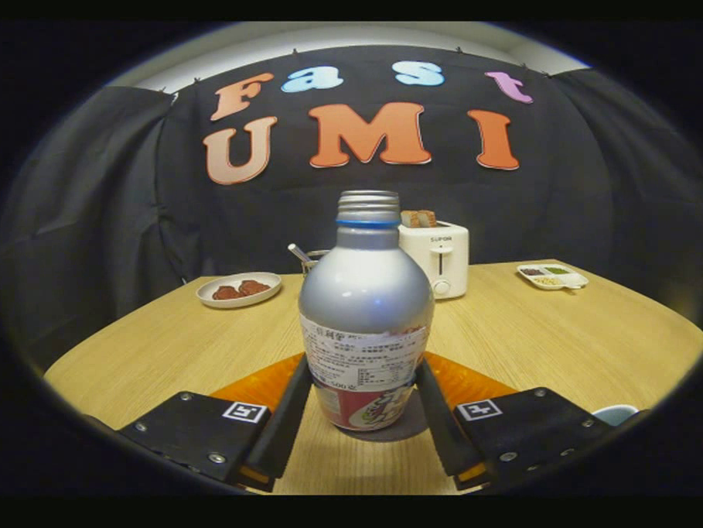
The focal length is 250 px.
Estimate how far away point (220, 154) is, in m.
0.72
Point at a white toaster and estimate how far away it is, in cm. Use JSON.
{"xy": [436, 245], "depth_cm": 41.3}
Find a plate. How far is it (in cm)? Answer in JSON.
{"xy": [267, 279], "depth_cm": 59.6}
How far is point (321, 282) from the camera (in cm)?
10.0
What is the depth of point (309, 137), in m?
0.66
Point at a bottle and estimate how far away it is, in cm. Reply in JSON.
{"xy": [367, 298], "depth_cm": 9.2}
